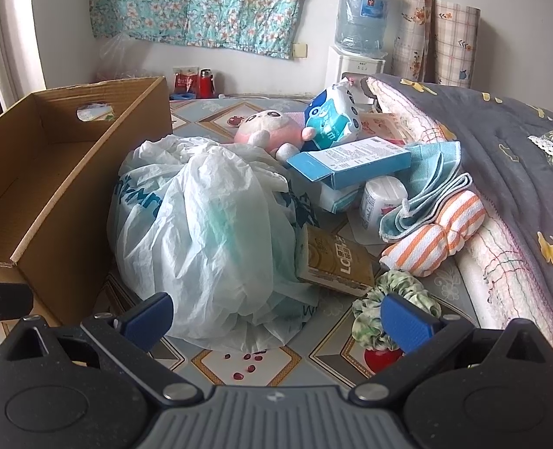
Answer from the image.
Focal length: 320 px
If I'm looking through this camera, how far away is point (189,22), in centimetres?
151.0 cm
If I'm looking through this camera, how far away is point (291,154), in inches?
14.8 in
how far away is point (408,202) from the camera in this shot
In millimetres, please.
327 mm
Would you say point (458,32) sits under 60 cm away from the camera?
no
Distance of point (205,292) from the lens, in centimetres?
23.6 cm
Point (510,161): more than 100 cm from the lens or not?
no
